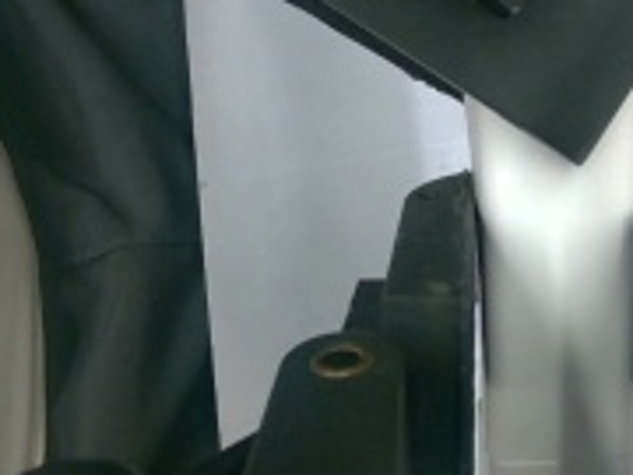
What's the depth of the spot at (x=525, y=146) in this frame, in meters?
0.087 meters

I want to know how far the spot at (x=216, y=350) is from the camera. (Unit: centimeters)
18.8 centimeters

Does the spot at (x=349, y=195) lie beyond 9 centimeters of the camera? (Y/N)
Y

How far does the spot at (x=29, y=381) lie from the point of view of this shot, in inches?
9.1 inches

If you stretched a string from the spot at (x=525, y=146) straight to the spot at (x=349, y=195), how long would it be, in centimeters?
9.9 centimeters

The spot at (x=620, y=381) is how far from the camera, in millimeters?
90 millimeters

